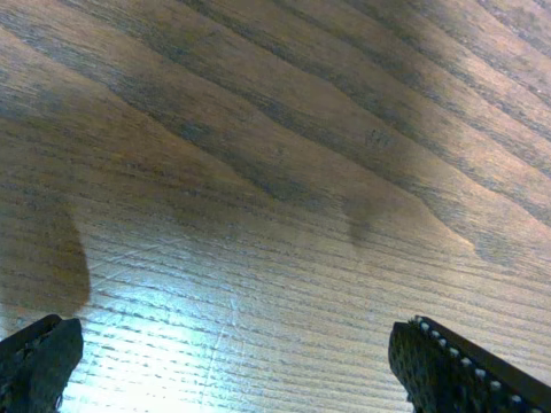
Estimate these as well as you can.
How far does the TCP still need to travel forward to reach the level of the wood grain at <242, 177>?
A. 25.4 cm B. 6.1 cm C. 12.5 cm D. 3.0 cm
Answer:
D. 3.0 cm
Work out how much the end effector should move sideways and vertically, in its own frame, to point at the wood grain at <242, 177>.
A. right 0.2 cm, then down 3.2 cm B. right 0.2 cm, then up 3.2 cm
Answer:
B. right 0.2 cm, then up 3.2 cm
